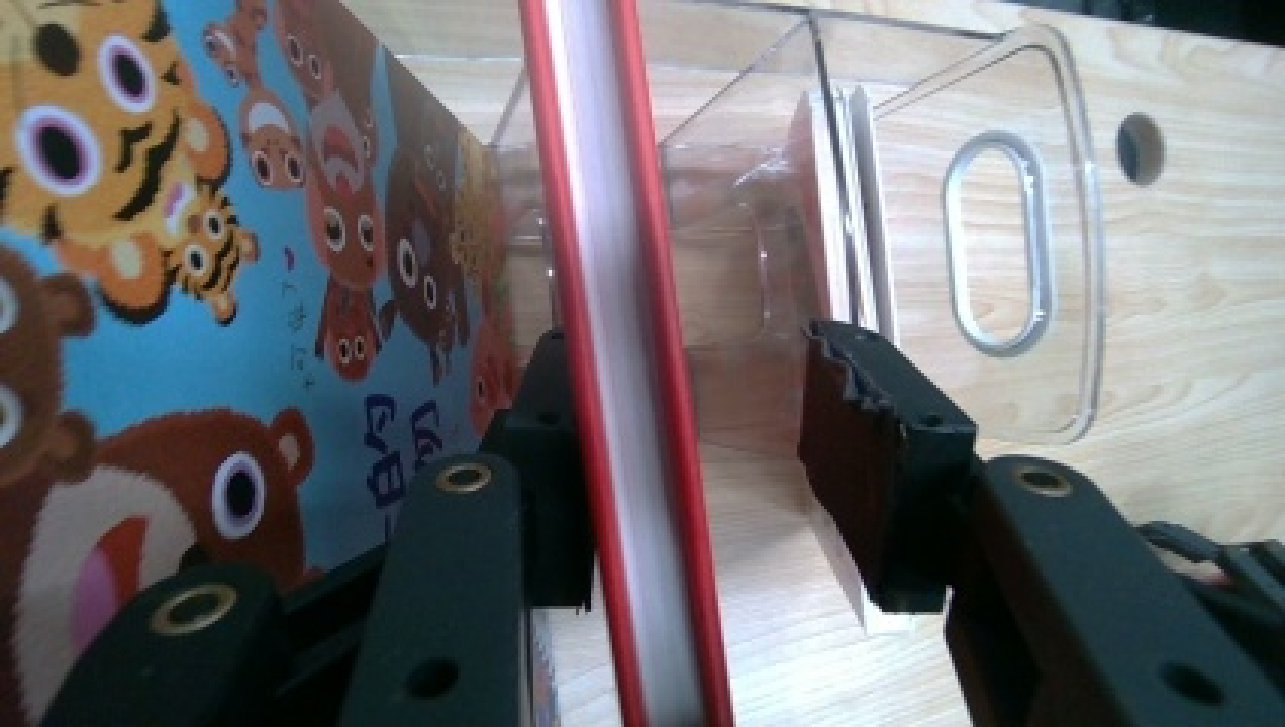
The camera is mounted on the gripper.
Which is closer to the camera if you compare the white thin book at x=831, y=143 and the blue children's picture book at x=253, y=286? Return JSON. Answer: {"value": "blue children's picture book"}
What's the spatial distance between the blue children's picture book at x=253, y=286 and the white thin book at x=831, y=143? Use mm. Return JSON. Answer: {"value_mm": 163}
